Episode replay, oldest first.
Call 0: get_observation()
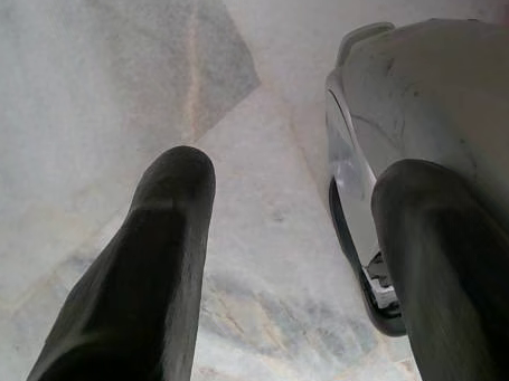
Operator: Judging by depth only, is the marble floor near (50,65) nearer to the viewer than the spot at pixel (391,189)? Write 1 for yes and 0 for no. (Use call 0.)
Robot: 0
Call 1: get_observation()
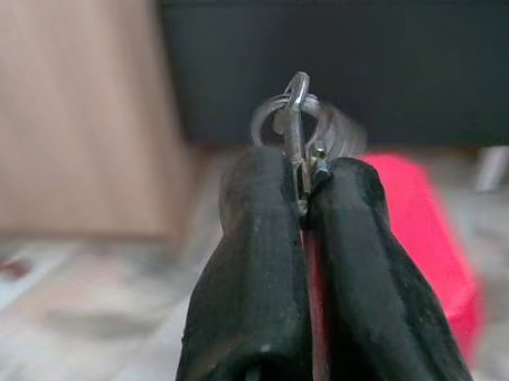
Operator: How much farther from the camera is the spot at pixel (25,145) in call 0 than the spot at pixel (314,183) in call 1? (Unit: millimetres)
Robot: 475 mm
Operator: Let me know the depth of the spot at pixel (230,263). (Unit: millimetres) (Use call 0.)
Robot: around 541 mm
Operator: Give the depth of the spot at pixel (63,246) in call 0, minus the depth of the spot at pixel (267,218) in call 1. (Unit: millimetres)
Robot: 503 mm
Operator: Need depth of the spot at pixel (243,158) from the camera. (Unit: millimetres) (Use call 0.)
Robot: around 522 mm
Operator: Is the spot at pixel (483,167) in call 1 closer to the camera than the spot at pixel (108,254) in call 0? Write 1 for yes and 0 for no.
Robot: 0
